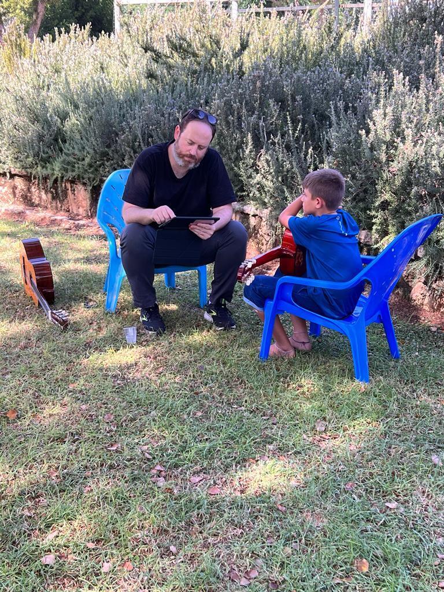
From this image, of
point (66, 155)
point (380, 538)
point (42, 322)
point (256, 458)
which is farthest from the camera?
point (66, 155)

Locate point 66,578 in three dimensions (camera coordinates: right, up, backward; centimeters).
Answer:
(-56, -101, -183)

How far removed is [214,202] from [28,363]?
166 centimetres

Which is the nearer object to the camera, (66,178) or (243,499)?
(243,499)

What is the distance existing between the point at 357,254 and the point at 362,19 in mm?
7309

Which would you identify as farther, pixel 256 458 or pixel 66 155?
pixel 66 155

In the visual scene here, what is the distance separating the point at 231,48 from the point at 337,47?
1508 mm

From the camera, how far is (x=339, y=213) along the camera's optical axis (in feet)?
9.70

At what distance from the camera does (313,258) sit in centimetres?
299

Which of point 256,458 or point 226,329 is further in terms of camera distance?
point 226,329

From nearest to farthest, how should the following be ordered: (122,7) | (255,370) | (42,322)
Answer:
1. (255,370)
2. (42,322)
3. (122,7)

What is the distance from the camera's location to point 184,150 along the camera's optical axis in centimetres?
334

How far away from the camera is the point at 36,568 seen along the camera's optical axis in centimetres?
185

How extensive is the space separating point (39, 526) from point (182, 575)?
2.04ft

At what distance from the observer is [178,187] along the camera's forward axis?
3.56 m

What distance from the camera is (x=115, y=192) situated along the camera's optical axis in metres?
4.12

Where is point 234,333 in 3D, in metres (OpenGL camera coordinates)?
(0.09, -0.26, -3.62)

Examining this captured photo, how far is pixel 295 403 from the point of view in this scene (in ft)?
9.20

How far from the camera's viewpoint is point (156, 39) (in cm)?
801

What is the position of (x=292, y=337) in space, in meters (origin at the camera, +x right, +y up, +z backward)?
(0.47, -0.28, -3.38)

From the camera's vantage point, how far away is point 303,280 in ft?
9.38

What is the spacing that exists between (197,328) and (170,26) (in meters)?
6.46

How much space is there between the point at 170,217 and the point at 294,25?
235 inches
